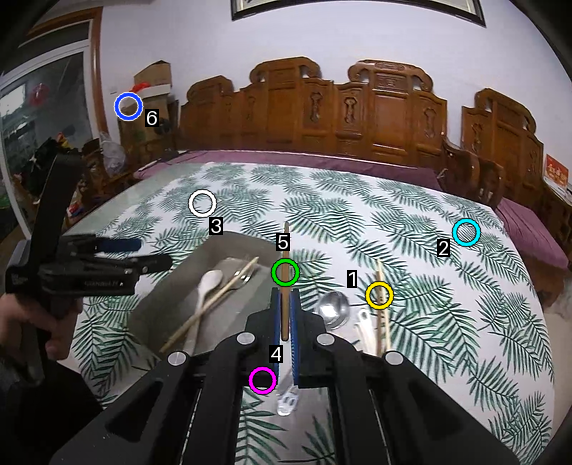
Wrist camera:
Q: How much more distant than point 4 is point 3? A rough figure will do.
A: Approximately 48cm.
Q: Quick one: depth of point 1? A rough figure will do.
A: Around 28cm.
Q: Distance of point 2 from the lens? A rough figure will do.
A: 39cm, roughly.
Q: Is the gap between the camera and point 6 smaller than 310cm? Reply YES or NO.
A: YES
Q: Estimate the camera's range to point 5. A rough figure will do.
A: About 14cm.
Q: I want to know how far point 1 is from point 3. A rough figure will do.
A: About 47cm, straight-line.
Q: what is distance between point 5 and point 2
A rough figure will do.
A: 49cm or so.
